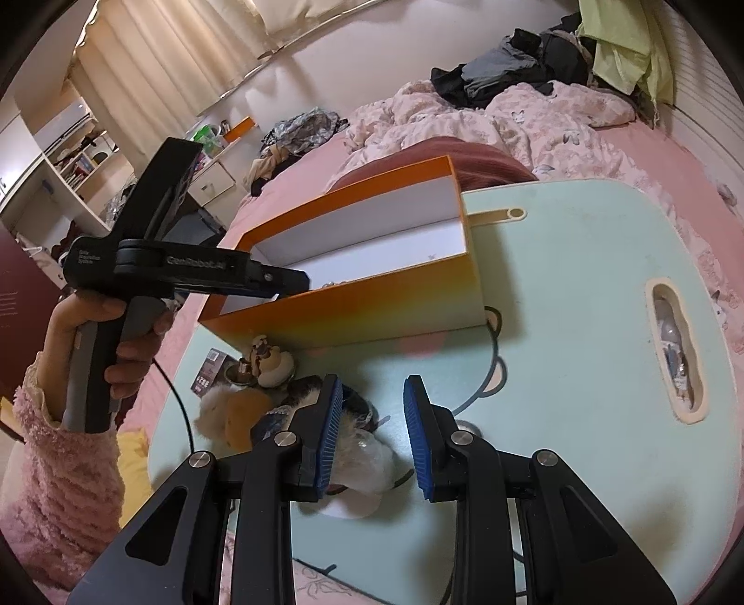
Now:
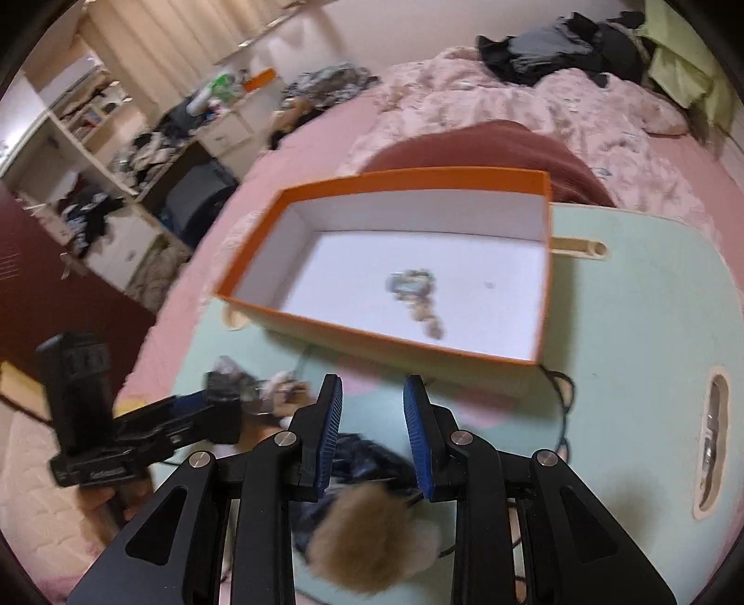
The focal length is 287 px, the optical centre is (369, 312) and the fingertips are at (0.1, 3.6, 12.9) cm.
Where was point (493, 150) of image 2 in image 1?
[423, 157]
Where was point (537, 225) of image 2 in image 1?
[455, 204]
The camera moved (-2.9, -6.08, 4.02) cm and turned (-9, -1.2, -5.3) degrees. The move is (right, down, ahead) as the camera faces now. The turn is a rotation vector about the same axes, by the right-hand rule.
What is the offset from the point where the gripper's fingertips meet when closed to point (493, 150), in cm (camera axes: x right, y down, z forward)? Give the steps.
In image 1: (423, 157)
Lens distortion: too large to triangulate
Depth by eye ≈ 23.2 cm
Right of the camera ≈ 12.2 cm
Down from the camera ≈ -16.0 cm
Offset = (right, down, depth) - fingertips = (12.2, -16.0, 23.2) - (0.1, 3.6, 12.9) = (12.1, -19.6, 10.3) cm
Between the fingers? no
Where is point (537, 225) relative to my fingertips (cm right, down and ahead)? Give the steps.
In image 1: (455, 204)
Lens distortion: significant, but it mostly cancels in the depth
Corrected for the turn = (455, 204) rotated by (9, 1.2, 5.3) degrees = (481, 158)
Shift in y = 158 - 225 = -67 px
Pixels from centre = 158 - 312 = -154 px
Depth = (focal length · move down - pixels from centre · move ahead) / shift = (287 · (-6.08) - (-154) · 4.02) / (-67) = (-1744.96 - (-619.08)) / (-67) = -1125.88 / (-67) = 16.8 cm
Right of the camera ≈ 11.6 cm
Down from the camera ≈ -6.0 cm
Offset = (right, down, depth) - fingertips = (11.6, -6.0, 16.8) - (0.1, 3.6, 12.9) = (11.5, -9.6, 3.9) cm
Between the fingers? no
